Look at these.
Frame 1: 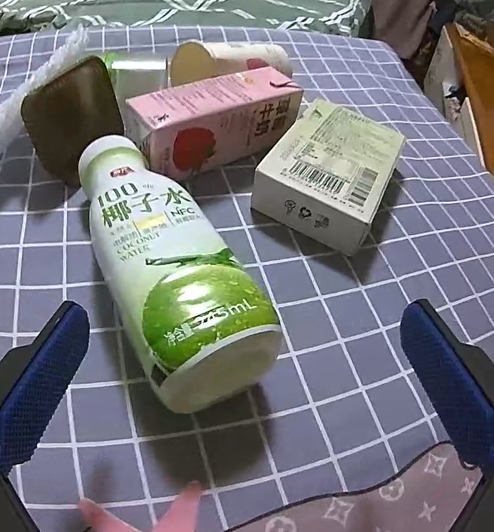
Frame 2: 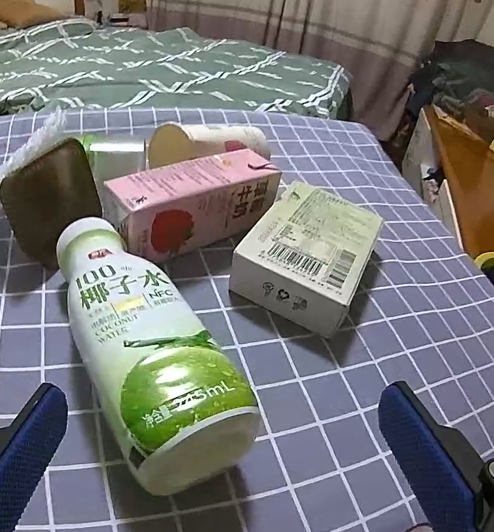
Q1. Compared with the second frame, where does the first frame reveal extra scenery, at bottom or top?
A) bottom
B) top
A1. A

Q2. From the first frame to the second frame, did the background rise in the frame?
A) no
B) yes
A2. A

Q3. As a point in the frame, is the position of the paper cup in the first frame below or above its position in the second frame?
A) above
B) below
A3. A

